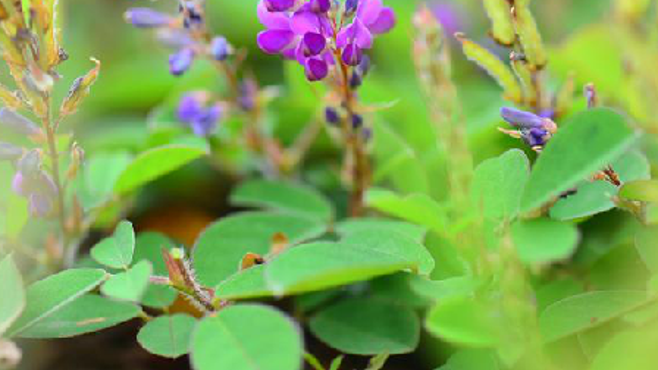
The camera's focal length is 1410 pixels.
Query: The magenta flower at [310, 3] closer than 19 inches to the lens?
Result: yes
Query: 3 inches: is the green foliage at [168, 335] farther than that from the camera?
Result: yes
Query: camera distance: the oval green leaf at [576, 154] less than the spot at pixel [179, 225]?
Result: yes
